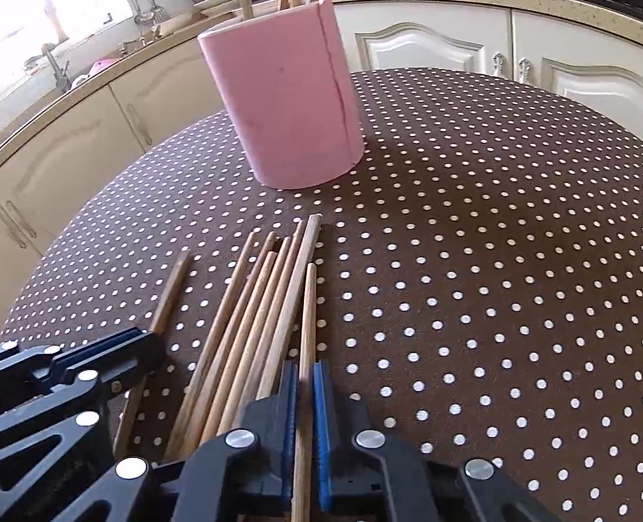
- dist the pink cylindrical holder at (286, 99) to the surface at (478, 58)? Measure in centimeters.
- 52.3 cm
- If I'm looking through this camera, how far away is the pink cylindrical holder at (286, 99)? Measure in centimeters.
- 17.9 cm
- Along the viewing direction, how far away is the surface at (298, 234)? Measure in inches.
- 7.4 in
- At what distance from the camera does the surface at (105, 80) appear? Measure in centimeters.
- 71.5 cm
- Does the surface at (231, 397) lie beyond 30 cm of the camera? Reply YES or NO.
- NO
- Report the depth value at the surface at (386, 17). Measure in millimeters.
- 573 mm
